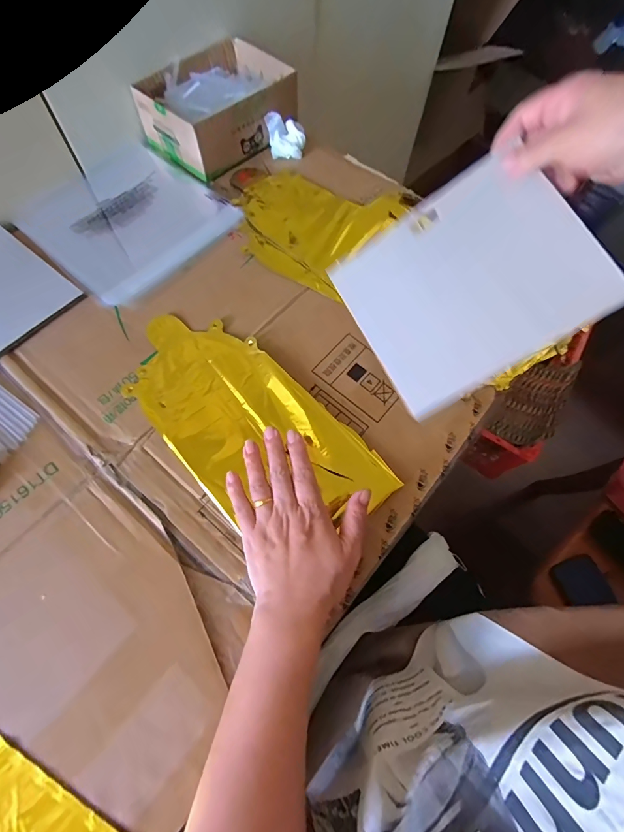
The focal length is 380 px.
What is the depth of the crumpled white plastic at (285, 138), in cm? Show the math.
Opposite edges: (275, 112), (275, 159)
Actual span ≈ 6.6 cm
Span in pixels = 159 − 112 = 47 px
Distance from the camera = focal length × actual span / span in pixels = 380 × 6.6 / 47 = 53.4 cm
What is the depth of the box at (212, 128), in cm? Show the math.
Opposite edges: (149, 145), (294, 69)
Actual span ≈ 22.5 cm
Span in pixels = √((294 − 149)² + (145 − 69)²) = 164 px
Distance from the camera = focal length × actual span / span in pixels = 380 × 22.5 / 164 = 52.1 cm
